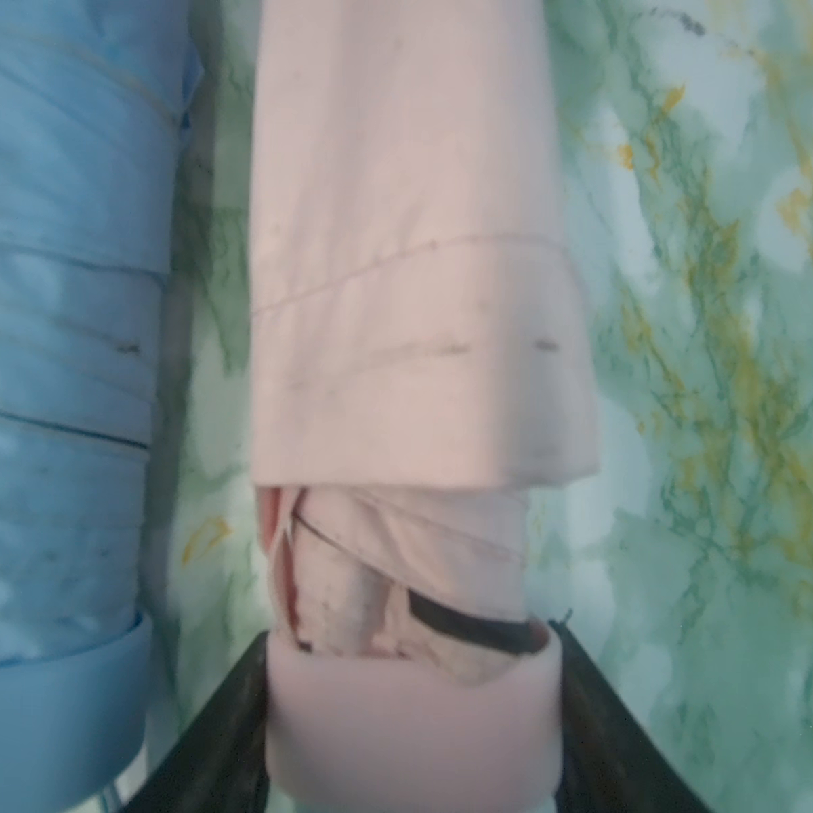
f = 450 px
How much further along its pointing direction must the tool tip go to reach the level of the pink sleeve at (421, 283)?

0.5 centimeters

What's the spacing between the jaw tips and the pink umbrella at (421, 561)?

3.9 centimeters

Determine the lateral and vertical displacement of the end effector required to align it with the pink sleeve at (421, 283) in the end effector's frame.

right 0.4 centimeters and up 7.2 centimeters

